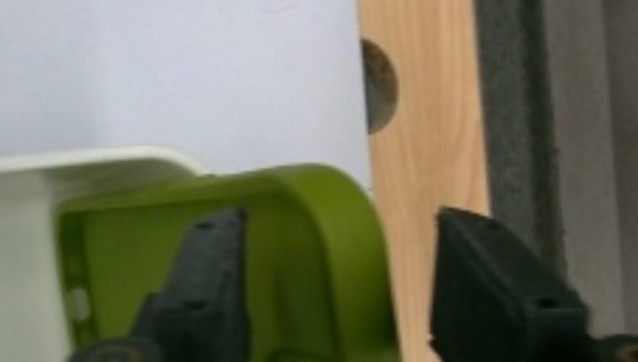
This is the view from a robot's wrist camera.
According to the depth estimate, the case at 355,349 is 9.6 centimeters from the camera.
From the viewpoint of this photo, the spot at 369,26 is 32.2 centimeters away.
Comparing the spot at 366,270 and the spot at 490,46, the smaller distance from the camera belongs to the spot at 366,270.
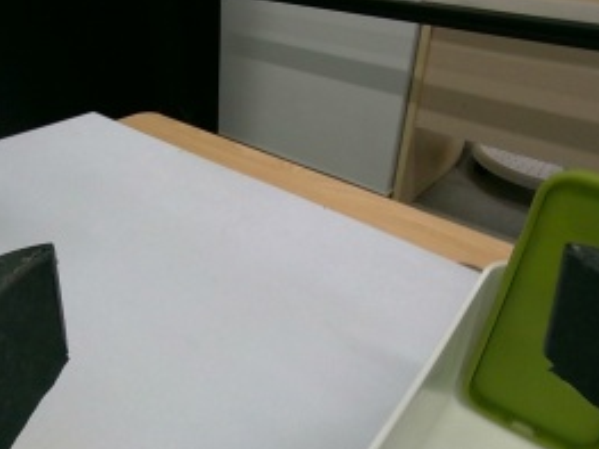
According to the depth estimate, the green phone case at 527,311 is 27.1 centimeters from the camera.
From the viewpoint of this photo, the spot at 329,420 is 29.2 centimeters away.
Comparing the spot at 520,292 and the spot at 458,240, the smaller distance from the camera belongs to the spot at 520,292.
